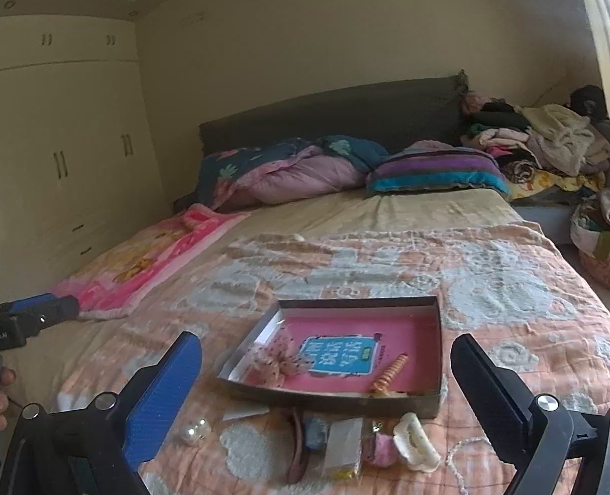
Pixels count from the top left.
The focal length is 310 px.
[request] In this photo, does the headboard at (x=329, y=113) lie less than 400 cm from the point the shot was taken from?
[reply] yes
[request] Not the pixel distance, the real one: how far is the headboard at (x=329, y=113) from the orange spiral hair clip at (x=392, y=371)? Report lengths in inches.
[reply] 82.1
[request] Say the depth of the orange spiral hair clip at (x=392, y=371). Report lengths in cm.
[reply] 37.4
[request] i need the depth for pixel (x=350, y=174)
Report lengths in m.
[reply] 1.479
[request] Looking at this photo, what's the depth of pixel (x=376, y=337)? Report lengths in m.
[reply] 0.476
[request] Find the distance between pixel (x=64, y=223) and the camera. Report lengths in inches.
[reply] 75.0
